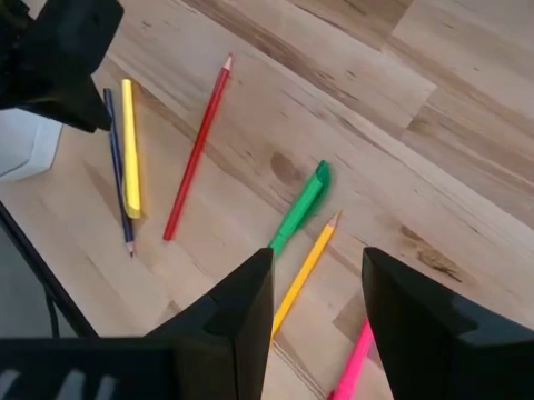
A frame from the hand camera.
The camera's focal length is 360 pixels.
Which way should you move, and how far in each direction, so you point directly at the pink pen at pixel [356, 356]? I need it in mm.
Answer:
Needs 37 mm to the right and 132 mm down to point at the pink pen at pixel [356, 356].
What's the distance from my viewpoint to the pink pen at pixel [356, 356]? I need it in mm.
Answer:
About 250 mm from the camera.
So if I just push forward from here, do I pass within 20 mm of the green pen at pixel [307, 203]? True or false?
Answer:
false
